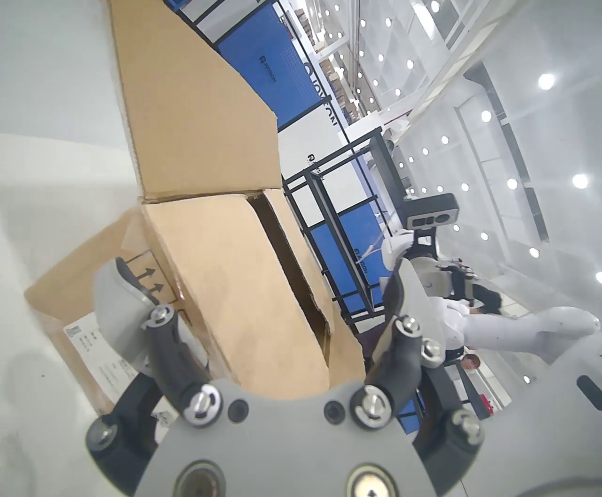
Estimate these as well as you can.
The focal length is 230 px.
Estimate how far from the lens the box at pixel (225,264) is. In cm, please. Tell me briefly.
16 centimetres or so.
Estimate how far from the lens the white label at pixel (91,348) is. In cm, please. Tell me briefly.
16 centimetres or so.
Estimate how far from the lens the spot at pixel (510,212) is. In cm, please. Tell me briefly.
450 centimetres or so.
